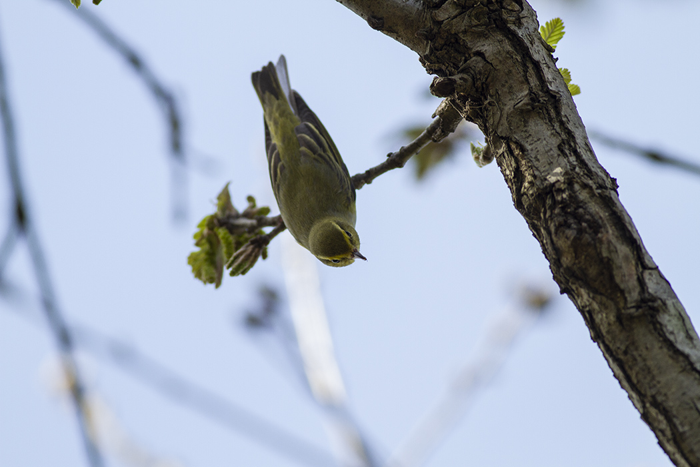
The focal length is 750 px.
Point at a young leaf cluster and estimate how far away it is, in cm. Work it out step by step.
Location: (229, 239)
Edge pixels: (197, 278), (262, 207)
Apparent size = √((262 - 197)² + (278 - 207)²) = 96 px
Physical size ≈ 4.6 cm
Distance = focal length · physical size / apparent size = 750 · 4.6 / 96 = 35.9 cm
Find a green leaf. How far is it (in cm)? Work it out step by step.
Location: (207, 254)
Edge pixels: (205, 217), (209, 283)
Apparent size = √((209 - 205)² + (283 - 217)²) = 66 px
Physical size ≈ 3.2 cm
Distance = focal length · physical size / apparent size = 750 · 3.2 / 66 = 36.4 cm
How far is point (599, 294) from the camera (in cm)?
20.9
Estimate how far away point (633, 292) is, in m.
0.206
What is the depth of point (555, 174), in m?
0.218
